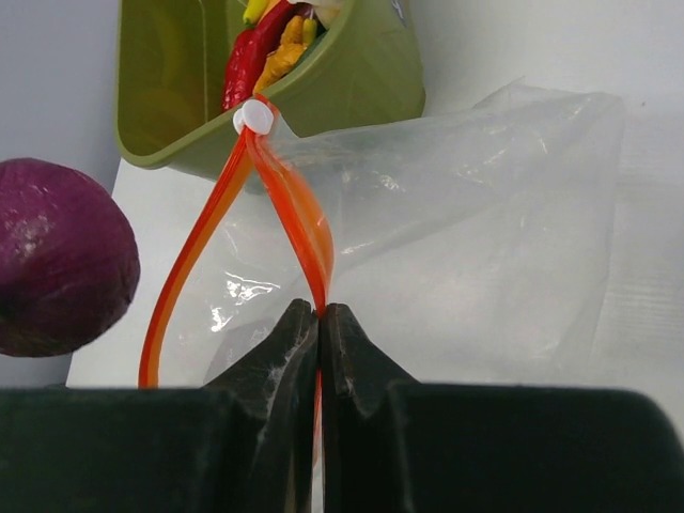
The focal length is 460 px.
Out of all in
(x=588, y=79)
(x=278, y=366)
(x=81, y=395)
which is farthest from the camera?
(x=588, y=79)

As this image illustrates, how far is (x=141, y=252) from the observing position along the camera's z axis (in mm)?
650

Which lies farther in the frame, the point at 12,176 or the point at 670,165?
the point at 670,165

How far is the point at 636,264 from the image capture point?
0.327 meters

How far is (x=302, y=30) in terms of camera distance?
1.442 ft

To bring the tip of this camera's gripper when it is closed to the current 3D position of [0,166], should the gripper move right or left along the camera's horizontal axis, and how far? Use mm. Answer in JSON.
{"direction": "left", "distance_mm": 118}

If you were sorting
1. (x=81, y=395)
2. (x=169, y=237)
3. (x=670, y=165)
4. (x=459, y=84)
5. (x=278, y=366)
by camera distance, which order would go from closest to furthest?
(x=81, y=395) < (x=278, y=366) < (x=670, y=165) < (x=459, y=84) < (x=169, y=237)

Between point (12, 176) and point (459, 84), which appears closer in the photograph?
point (12, 176)

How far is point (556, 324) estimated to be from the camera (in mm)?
328

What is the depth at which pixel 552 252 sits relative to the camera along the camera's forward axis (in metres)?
0.339

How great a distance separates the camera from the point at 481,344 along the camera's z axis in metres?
0.342

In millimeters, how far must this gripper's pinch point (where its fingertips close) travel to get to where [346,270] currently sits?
248

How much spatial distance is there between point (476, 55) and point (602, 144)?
5.83 inches

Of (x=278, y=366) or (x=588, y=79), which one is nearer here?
(x=278, y=366)

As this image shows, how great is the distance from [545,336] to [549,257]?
5.7cm

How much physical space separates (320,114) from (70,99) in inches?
21.51

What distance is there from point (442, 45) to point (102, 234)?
1.283ft

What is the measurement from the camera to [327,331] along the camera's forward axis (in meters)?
0.122

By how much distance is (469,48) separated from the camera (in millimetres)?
432

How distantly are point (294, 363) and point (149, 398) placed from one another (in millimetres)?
61

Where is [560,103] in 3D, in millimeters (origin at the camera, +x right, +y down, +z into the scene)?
(172, -121, 365)

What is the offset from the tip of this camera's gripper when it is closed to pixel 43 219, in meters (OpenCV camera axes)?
(-0.095, -0.030, 0.004)

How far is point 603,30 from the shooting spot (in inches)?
14.58

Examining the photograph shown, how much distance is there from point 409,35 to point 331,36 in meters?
0.136

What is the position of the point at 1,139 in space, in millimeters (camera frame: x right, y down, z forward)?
(-489, -168, 640)

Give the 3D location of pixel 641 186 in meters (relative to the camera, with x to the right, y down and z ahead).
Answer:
(0.216, -0.050, 0.335)

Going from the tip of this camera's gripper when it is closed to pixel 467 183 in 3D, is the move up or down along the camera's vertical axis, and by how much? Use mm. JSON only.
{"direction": "up", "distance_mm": 76}
